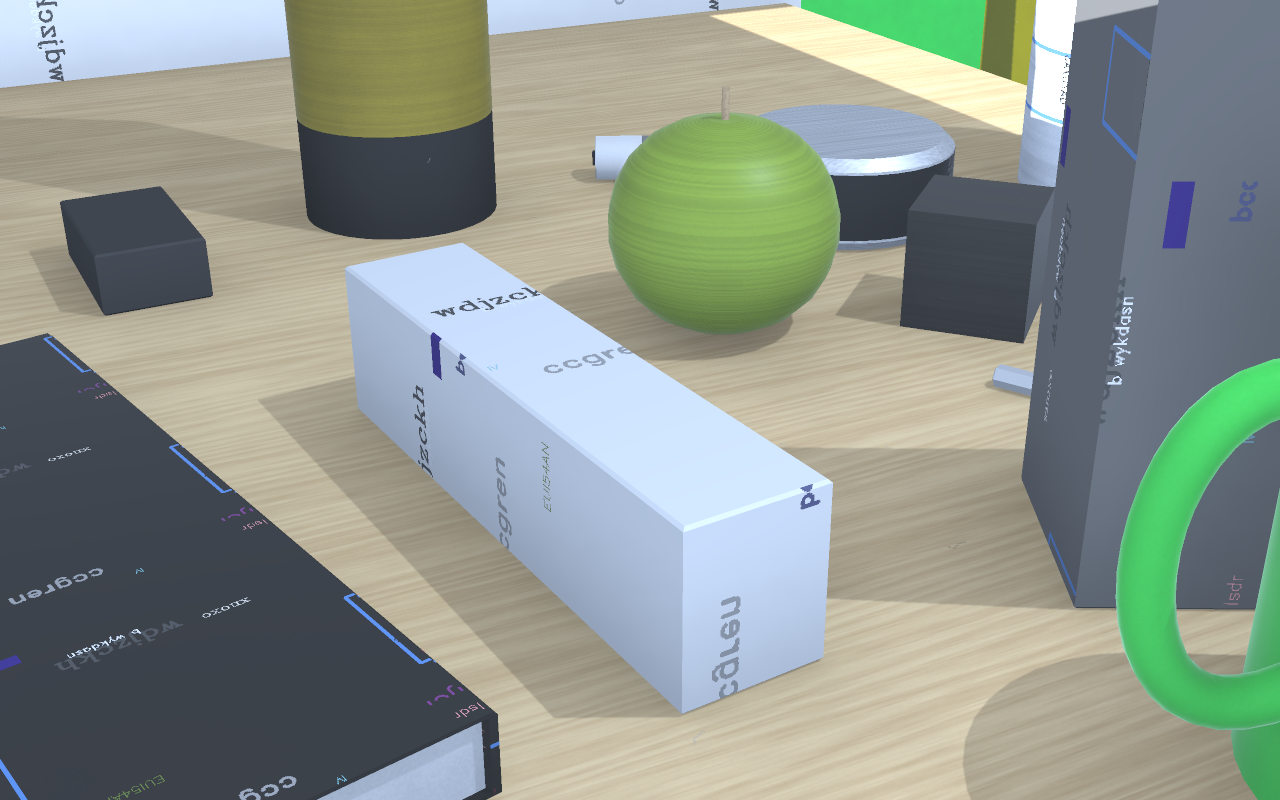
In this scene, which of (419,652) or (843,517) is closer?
(419,652)

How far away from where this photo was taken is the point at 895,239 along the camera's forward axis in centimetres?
56.8

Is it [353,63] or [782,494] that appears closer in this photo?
[782,494]

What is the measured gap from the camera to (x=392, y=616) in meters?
0.353

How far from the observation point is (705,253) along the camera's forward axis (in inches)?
18.10

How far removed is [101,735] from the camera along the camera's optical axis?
28.3cm

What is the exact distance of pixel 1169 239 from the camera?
31.4 centimetres

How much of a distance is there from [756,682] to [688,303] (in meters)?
0.171

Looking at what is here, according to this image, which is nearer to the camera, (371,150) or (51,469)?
(51,469)

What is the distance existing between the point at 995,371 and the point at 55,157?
444mm

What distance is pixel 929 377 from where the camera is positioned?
469 mm

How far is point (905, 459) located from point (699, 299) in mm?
87

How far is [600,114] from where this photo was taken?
2.443 ft

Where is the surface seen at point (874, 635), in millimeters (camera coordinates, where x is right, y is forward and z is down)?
(53, 345, 53)

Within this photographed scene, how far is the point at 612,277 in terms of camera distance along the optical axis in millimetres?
547

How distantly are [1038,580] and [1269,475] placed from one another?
0.058 metres

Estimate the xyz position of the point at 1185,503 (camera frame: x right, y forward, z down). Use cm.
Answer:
(9.0, 25.3, 1.7)
